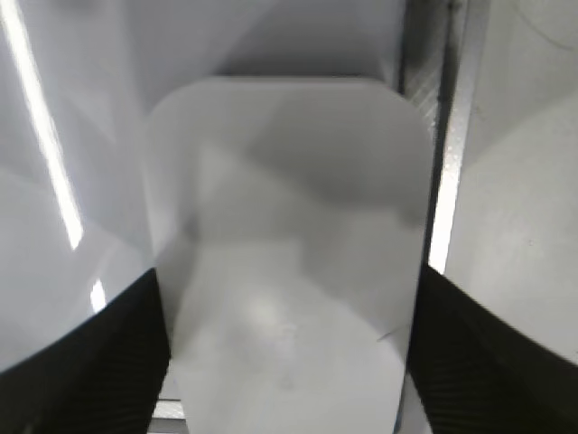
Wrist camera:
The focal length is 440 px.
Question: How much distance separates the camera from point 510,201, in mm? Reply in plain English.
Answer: That's 140mm.

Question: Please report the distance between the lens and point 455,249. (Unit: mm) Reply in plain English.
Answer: Estimated at 150mm.

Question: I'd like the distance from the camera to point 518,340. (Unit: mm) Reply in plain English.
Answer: I'd estimate 82mm.

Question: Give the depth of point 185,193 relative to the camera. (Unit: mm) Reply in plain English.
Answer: It's roughly 98mm from the lens.

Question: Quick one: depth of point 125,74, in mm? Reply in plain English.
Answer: 119mm.

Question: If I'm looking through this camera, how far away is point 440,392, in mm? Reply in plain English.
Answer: The camera is 97mm from point 440,392.

